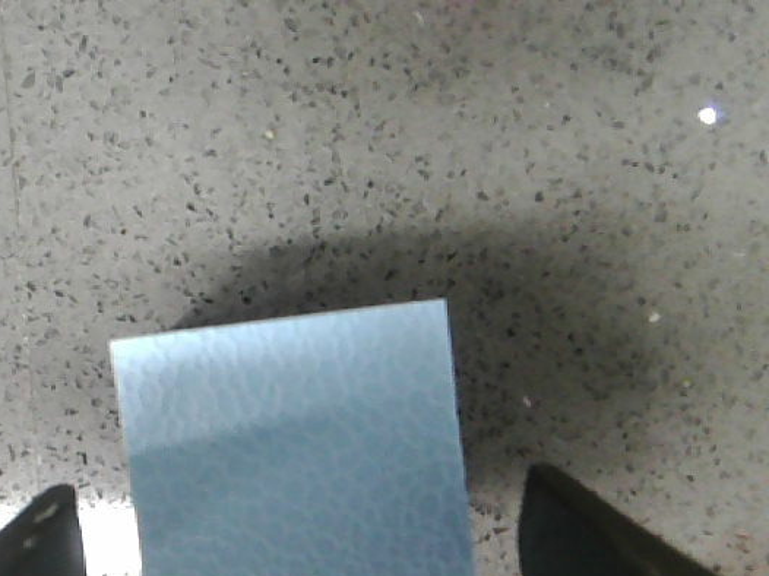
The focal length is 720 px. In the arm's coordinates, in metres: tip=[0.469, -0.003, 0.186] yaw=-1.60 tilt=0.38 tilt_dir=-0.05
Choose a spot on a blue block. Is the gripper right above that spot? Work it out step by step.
Blue block: at (293, 445)
Where the gripper would land: (314, 515)
Error right in the image ≈ -0.003 m
Error up in the image ≈ 0.012 m
Image right, in the arm's axes = (cos(yaw), sin(yaw)) = (cos(-1.60), sin(-1.60)) = (-0.029, -1.000)
Image up, in the arm's axes = (-sin(yaw), cos(yaw)) = (1.000, -0.029)
Move = error right * image right + error up * image up = -0.003 * (-0.029, -1.000) + 0.012 * (1.000, -0.029) = (0.012, 0.003) m
Goal = tip + move = (0.469, -0.003) + (0.012, 0.003) = (0.481, 0.000) m
Length of the move = sqrt(0.012^2 + 0.003^2) = 0.012 m
Lined up (within 0.02 m)? 0.012 < 0.02, so yes
